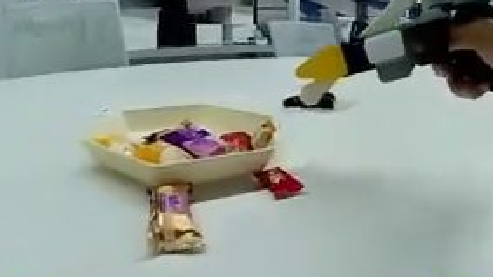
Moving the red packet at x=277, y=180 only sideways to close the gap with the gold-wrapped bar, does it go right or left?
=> Left
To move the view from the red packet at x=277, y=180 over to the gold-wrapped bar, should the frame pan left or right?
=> Left
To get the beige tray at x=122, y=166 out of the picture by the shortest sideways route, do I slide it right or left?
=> Left
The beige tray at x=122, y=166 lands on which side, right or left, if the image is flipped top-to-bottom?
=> Left
